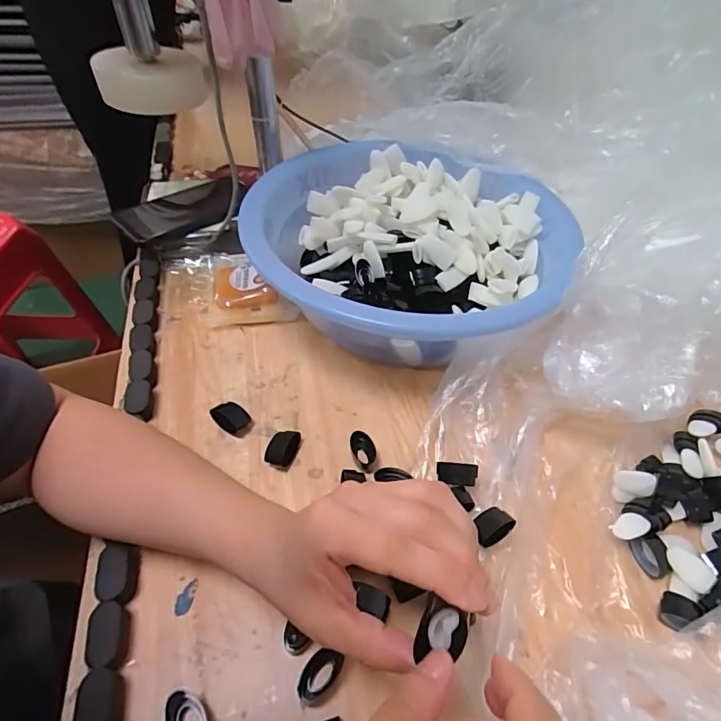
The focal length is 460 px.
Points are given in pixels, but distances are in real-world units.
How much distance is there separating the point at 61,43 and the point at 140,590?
94.7 cm

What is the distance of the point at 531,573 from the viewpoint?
318mm

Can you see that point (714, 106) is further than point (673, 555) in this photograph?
Yes

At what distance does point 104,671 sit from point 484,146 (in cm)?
59.5

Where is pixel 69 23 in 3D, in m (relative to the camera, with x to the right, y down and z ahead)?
(-0.477, -0.563, 0.824)

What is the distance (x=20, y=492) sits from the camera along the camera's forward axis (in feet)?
1.136

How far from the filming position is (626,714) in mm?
242

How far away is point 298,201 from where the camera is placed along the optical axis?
54.5cm

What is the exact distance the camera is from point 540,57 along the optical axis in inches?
28.74

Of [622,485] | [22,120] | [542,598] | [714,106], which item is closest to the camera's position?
[542,598]

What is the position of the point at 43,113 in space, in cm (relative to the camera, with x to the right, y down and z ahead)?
(-77.5, -61.5, 123.5)

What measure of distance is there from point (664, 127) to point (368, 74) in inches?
21.21

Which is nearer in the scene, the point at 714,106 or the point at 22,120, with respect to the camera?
the point at 714,106

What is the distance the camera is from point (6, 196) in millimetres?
1391

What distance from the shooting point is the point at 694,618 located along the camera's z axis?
11.33 inches

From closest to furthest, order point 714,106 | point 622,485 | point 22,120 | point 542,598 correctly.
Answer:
point 542,598 → point 622,485 → point 714,106 → point 22,120

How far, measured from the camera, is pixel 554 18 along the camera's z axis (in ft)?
2.354

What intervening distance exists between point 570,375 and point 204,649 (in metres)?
0.344

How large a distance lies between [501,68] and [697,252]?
1.342 ft

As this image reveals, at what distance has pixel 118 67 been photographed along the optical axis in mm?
471

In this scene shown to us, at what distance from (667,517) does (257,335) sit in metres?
0.423

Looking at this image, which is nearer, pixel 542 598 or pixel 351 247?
pixel 542 598

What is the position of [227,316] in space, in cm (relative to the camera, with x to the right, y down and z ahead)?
(-13.7, -4.7, 50.4)
